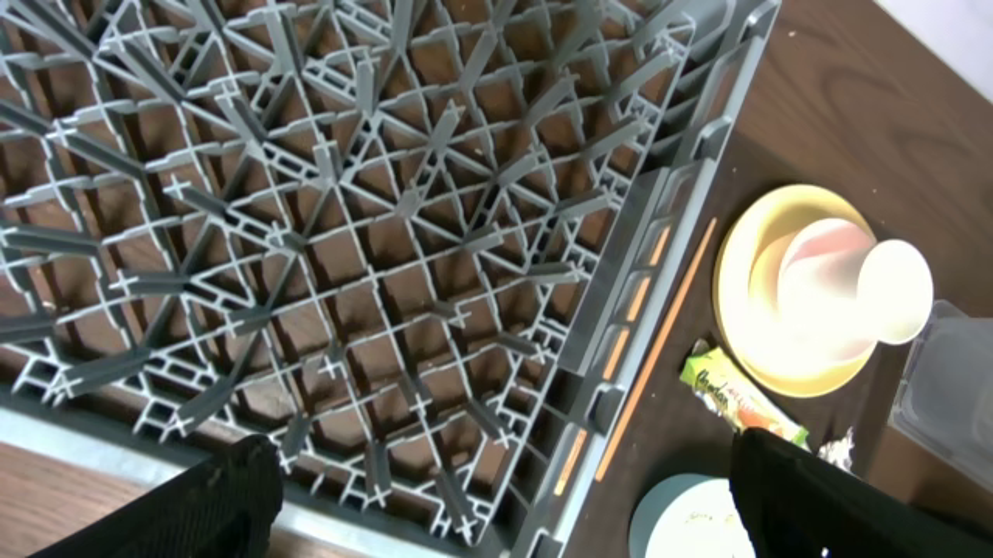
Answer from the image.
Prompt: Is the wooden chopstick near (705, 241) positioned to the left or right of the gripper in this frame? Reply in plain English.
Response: Relative to the end effector, the wooden chopstick near (705, 241) falls on the right.

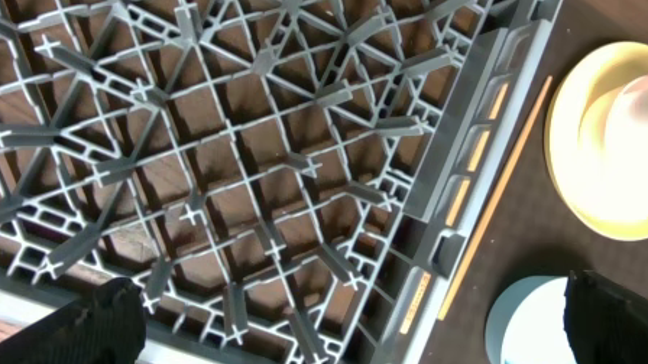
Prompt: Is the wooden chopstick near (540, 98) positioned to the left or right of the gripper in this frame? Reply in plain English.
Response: Relative to the end effector, the wooden chopstick near (540, 98) falls on the right.

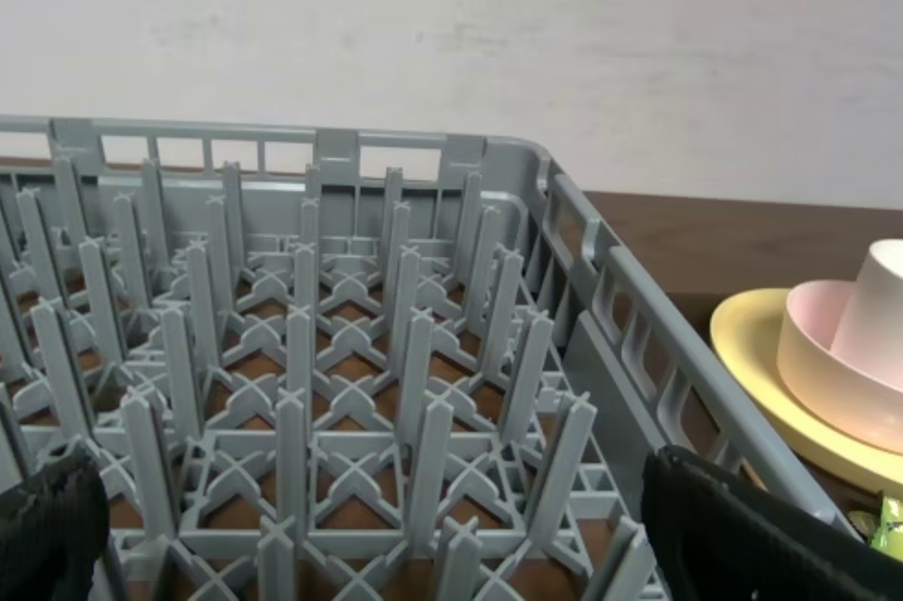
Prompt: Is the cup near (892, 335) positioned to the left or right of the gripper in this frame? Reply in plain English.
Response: Relative to the end effector, the cup near (892, 335) falls on the right.

